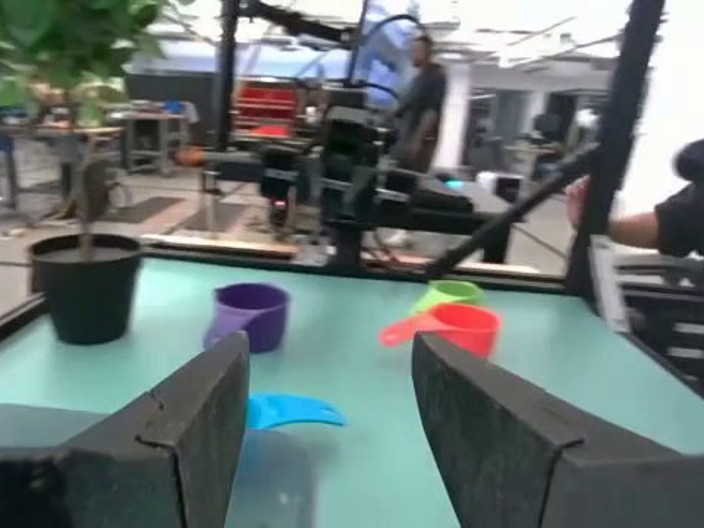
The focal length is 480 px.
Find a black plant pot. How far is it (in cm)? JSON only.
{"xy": [87, 288], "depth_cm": 47.4}
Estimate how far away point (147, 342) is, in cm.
51.5
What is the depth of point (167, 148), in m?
5.850
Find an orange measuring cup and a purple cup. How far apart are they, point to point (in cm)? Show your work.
Orange measuring cup: at (465, 323), depth ≈ 54.0 cm
Purple cup: at (266, 314), depth ≈ 49.4 cm
Difference across the image ≈ 22.5 cm
Depth difference = 54.0 - 49.4 = 4.6 cm
Straight-line distance = √(difference across the image² + depth difference²) = √(22.5² + 4.6²) = 23.0 cm
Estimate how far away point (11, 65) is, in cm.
38.5
